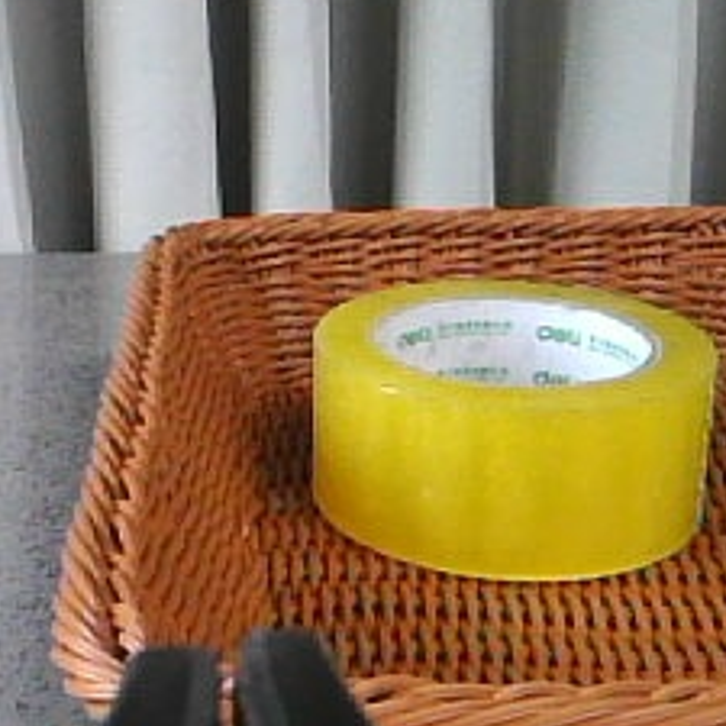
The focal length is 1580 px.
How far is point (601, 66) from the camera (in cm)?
75.6
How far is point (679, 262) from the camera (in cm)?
55.3
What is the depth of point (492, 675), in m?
0.379
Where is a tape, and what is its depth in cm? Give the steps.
Position in the image: (514, 427)
Edges: (313, 418), (709, 441)
Apparent size = √((709 - 313)² + (441 - 418)²) = 397 px
Actual size ≈ 10.8 cm
Distance = focal length × actual size / apparent size = 1580 × 10.8 / 397 = 43.0 cm
